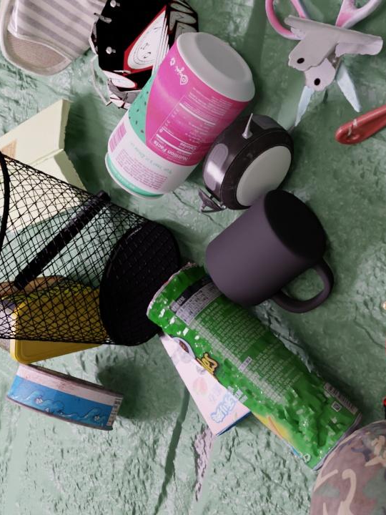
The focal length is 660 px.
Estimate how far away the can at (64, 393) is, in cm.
78.5
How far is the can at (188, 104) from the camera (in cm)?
66.0
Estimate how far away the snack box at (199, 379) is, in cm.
70.7
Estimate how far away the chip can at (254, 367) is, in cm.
62.5
